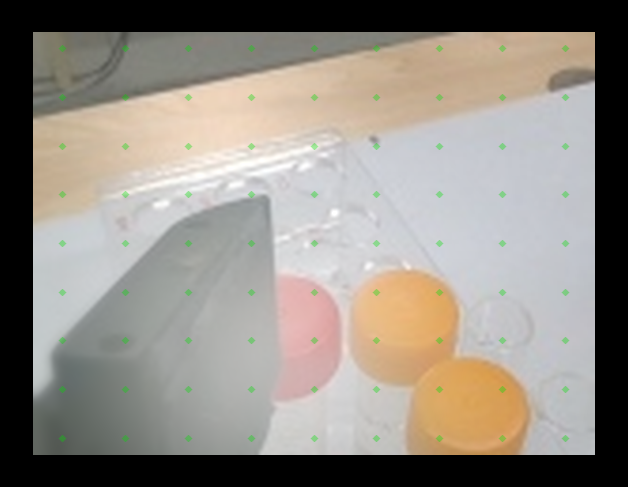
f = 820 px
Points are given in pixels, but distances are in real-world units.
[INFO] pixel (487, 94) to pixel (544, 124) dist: 0.06 m
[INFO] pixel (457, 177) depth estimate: 0.37 m
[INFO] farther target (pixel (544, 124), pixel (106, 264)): pixel (544, 124)
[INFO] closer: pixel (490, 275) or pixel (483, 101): pixel (490, 275)
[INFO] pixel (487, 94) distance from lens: 0.46 m
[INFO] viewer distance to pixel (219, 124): 0.44 m
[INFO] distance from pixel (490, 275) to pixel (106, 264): 0.15 m
